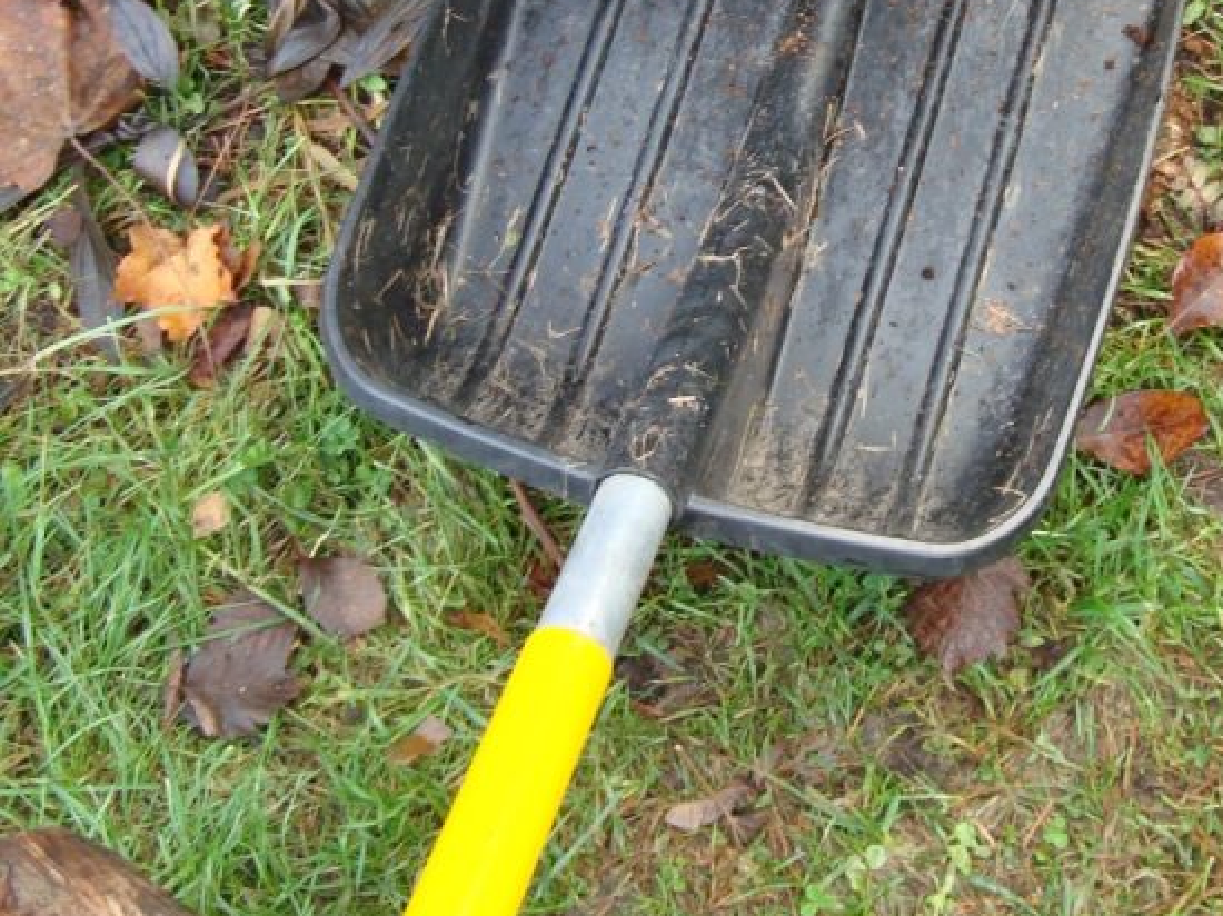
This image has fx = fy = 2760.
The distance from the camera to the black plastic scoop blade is 1.3 metres.
